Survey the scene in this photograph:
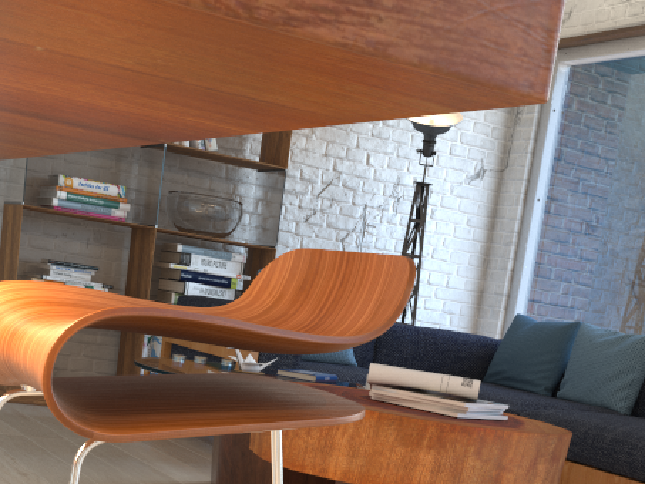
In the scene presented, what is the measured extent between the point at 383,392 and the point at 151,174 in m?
3.19

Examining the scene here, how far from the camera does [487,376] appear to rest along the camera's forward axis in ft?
21.2

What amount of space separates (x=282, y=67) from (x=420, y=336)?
562cm

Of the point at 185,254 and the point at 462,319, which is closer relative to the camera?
the point at 185,254

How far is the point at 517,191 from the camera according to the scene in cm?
761

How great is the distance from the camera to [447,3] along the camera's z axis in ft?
2.51

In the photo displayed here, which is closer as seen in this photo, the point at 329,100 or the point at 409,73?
the point at 409,73

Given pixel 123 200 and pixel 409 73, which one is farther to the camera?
pixel 123 200

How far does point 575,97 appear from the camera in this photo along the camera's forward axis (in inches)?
293

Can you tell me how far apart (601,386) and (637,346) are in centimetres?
24

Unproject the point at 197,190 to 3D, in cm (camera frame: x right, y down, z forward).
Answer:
(-66, -26, 692)

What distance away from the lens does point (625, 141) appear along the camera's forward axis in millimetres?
6980

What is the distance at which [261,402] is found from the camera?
1.24 meters

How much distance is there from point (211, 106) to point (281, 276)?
0.49 metres

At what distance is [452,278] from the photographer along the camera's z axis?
25.1 ft

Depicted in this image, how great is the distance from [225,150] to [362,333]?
19.1 ft

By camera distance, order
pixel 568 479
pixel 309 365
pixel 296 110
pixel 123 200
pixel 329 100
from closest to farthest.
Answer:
pixel 329 100 → pixel 296 110 → pixel 568 479 → pixel 309 365 → pixel 123 200

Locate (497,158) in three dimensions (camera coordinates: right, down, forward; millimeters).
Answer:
(1044, -473, 7775)

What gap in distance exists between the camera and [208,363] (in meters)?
4.74

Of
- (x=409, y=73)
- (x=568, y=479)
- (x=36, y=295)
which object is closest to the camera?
(x=409, y=73)

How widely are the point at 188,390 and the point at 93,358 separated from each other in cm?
552

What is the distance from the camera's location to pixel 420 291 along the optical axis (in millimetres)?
7566

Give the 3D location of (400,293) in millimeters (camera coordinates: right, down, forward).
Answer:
(77, 50, 1251)
